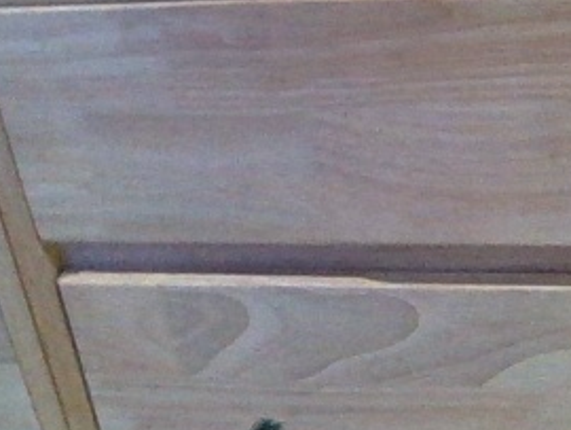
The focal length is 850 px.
Identify the one closer to the camera: point (373, 39) or point (303, 291).
point (373, 39)

Work out how far point (360, 375) is from point (523, 291). I need it in cm. Leave out the unit.
10.9

What's the distance to point (360, 375) from the camera position (cm)? Leave out the unit.
48.1

